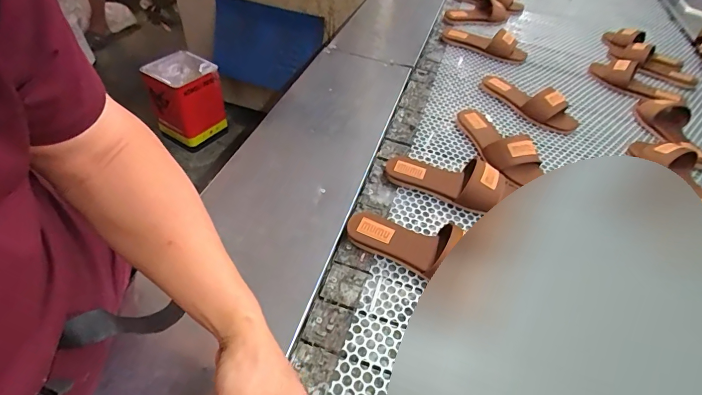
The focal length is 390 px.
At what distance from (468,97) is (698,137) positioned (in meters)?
0.565

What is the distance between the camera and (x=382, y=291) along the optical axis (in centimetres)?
57.5

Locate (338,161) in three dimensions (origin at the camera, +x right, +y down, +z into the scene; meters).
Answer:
(-0.023, -0.065, 0.717)

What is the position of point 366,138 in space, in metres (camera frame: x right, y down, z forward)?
(0.031, -0.115, 0.763)

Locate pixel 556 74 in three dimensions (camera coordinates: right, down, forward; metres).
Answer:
(0.614, -0.369, 1.166)

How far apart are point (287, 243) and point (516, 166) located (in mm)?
465

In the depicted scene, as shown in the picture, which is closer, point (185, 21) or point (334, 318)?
point (334, 318)

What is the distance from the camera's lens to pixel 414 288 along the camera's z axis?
58.2cm

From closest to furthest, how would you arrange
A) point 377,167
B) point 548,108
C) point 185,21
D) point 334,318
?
point 334,318 → point 377,167 → point 548,108 → point 185,21

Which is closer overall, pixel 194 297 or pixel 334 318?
pixel 194 297

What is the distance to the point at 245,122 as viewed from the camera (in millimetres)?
2109

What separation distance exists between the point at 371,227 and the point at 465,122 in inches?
16.38

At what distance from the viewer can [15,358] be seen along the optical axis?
0.216 meters

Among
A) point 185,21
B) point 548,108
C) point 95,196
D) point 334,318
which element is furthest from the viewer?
point 185,21

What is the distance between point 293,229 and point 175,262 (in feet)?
0.897

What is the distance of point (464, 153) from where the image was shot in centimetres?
82.1

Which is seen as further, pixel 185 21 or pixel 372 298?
pixel 185 21

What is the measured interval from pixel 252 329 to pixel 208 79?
62.69 inches

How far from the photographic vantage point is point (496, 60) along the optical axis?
1.137 m

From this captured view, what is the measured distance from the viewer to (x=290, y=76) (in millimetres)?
1757

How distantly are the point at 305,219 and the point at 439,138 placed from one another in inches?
15.04

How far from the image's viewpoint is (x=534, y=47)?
130.2 centimetres

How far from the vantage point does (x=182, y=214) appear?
1.134ft
